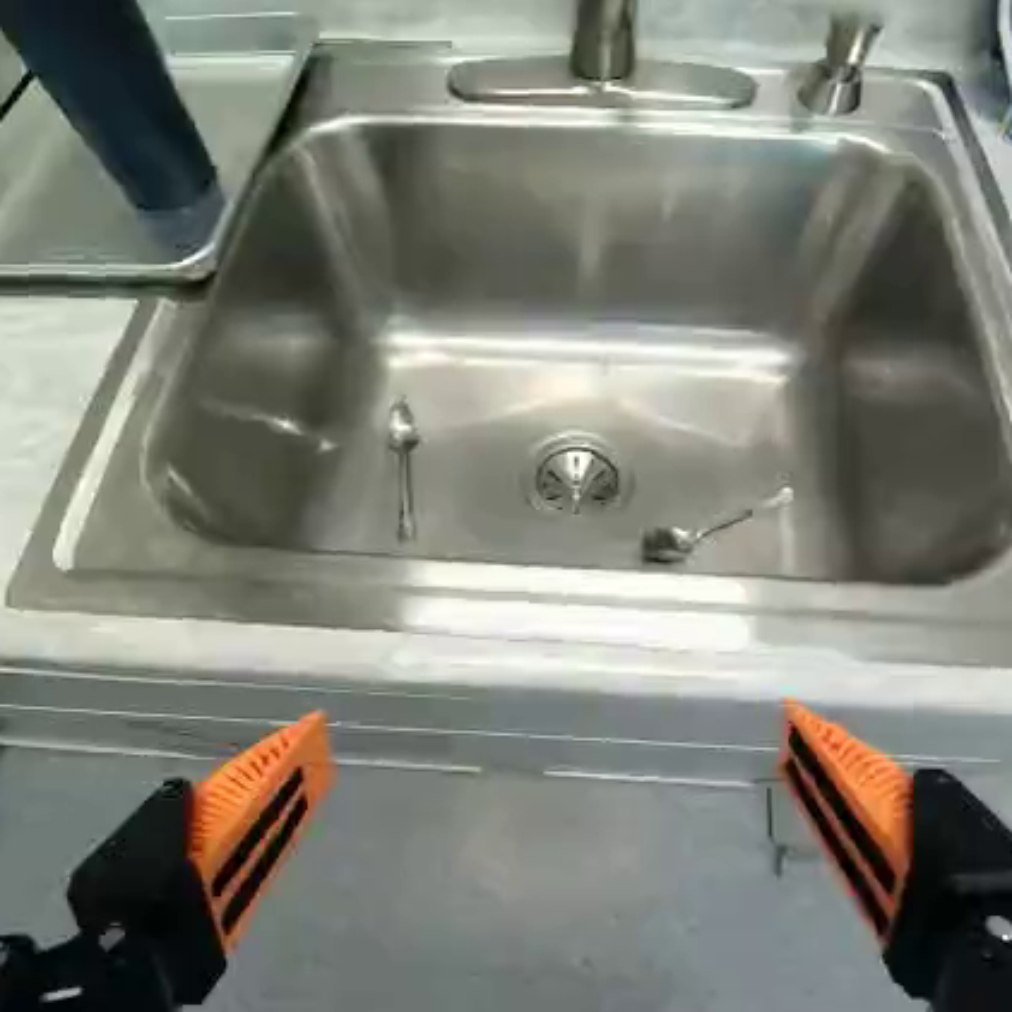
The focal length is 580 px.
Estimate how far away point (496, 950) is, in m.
0.804
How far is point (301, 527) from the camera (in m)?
0.485
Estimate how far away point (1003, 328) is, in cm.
37.6
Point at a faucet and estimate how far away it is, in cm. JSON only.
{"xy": [602, 42], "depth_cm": 46.0}
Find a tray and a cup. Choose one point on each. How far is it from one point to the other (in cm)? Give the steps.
Tray: pixel (51, 265), depth ≈ 39.9 cm
Cup: pixel (123, 116), depth ≈ 37.1 cm
Offset across the image ≈ 11.0 cm
Depth offset = 39.9 - 37.1 = 2.8 cm
Total distance = √(offset across the image² + depth offset²) = √(11.0² + 2.8²) = 11.4 cm
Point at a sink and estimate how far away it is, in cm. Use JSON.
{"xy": [578, 210], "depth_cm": 54.3}
